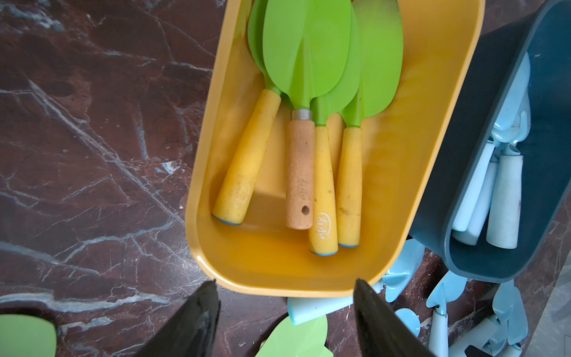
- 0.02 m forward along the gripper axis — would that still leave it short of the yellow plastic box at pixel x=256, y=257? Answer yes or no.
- yes
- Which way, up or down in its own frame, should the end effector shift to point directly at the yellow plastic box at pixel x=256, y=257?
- down
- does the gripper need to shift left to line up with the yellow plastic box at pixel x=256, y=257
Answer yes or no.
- yes
